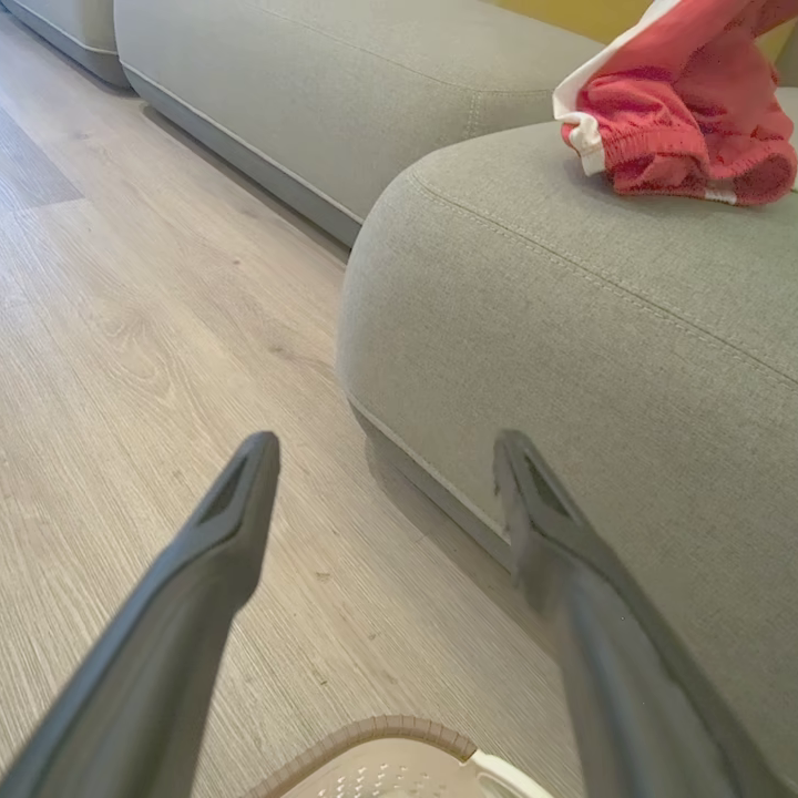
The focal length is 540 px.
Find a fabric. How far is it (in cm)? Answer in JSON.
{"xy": [667, 112], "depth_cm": 33.5}
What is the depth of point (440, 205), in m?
0.41
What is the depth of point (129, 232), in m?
0.96
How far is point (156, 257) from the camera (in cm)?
90.3
